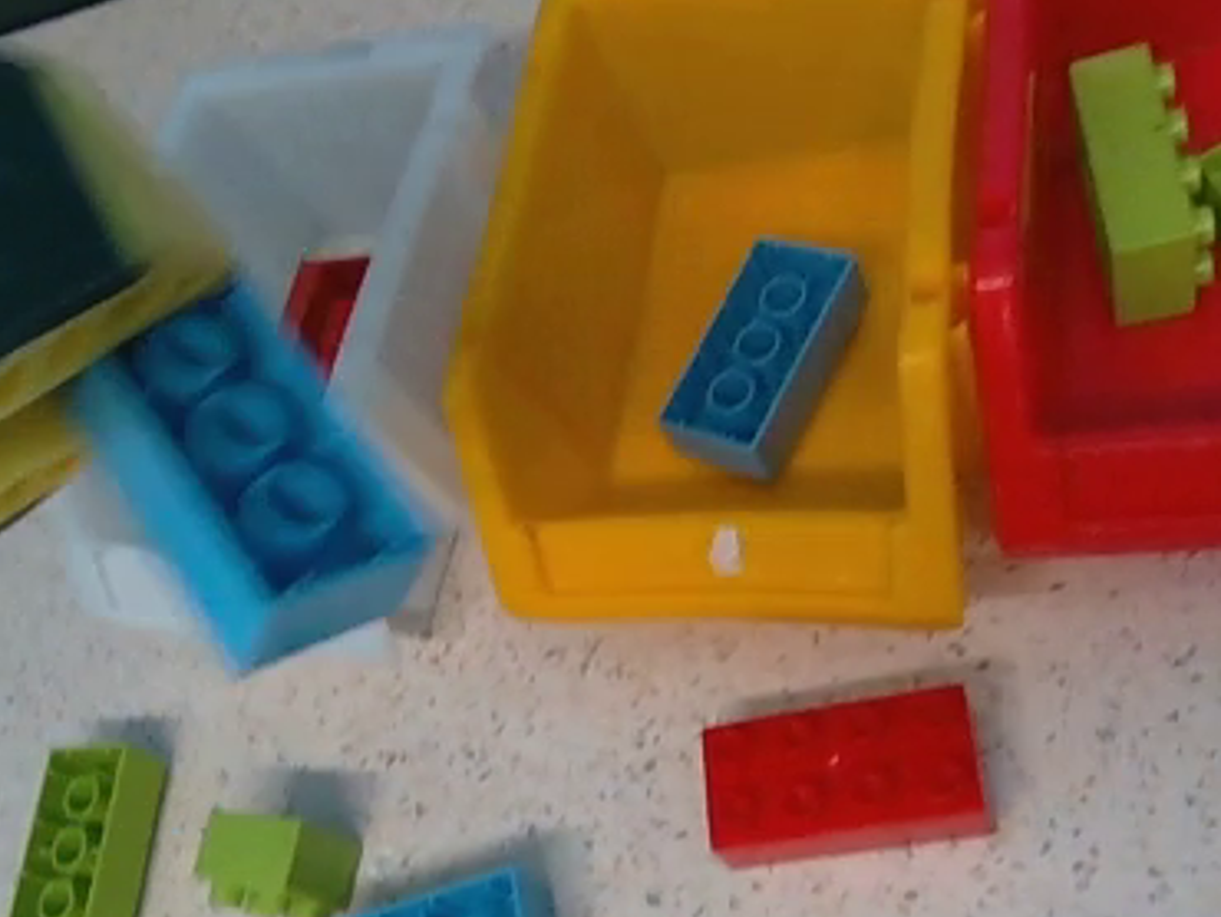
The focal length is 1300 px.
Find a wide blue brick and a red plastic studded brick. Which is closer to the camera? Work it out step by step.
Wide blue brick: pixel (295, 539), depth ~ 18.7 cm
Red plastic studded brick: pixel (859, 776), depth ~ 29.7 cm
Depths: 18.7 < 29.7
Closer: wide blue brick
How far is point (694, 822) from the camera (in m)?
0.329
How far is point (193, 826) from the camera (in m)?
0.396
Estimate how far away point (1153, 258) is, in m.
0.311
